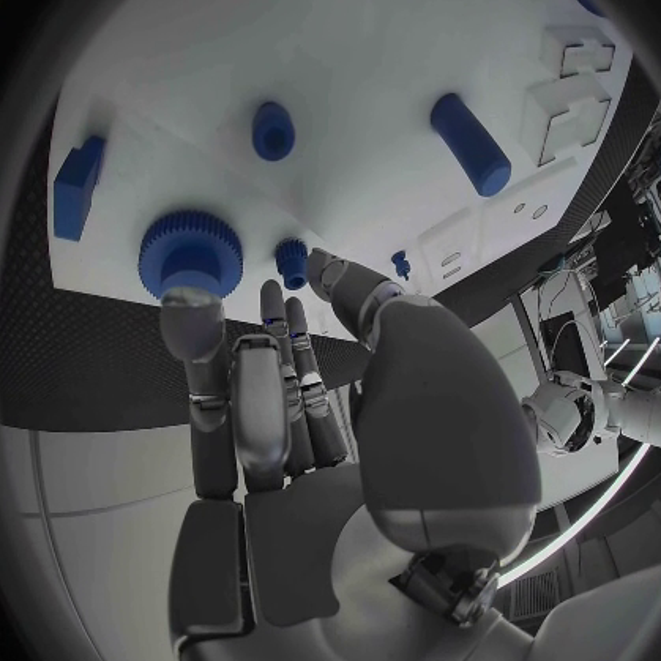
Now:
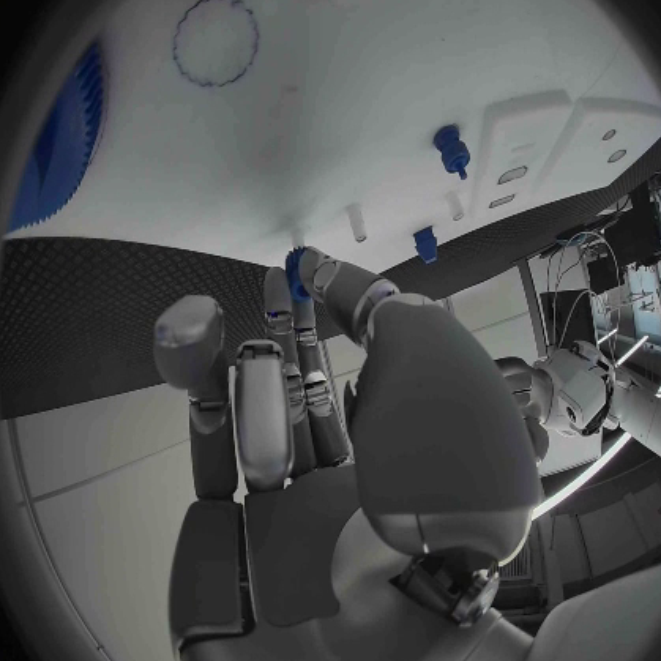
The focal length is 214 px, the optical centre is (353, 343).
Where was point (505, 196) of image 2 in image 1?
[455, 266]
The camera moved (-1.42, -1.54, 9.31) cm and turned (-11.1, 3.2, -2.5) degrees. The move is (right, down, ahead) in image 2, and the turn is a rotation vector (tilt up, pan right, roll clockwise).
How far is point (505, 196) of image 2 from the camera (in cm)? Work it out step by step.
Same point in image 1: (455, 266)
Lens distortion: too large to triangulate
Depth by eye: about 14.5 cm
